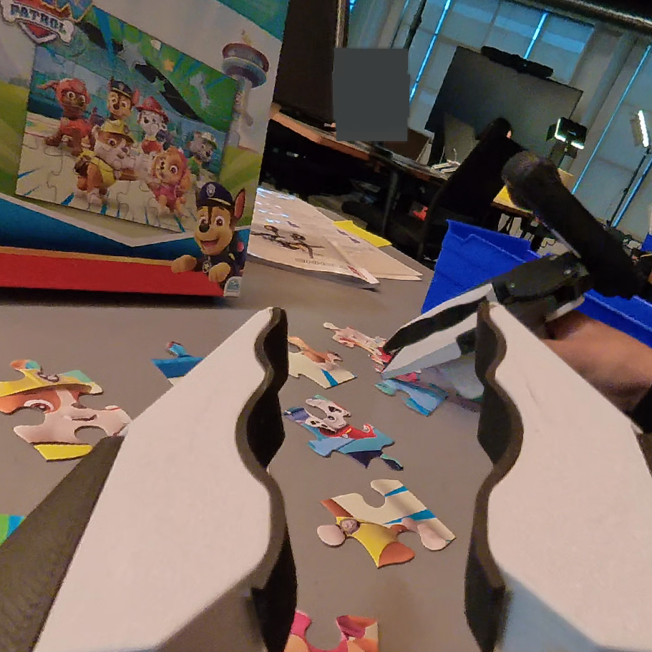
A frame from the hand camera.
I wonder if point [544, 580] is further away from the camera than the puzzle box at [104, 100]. no
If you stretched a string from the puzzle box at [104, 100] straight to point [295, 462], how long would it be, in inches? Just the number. 8.8
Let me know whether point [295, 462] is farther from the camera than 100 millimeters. yes
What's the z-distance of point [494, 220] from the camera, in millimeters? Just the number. 4260
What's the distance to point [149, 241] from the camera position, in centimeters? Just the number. 38.5
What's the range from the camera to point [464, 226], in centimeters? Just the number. 60.3
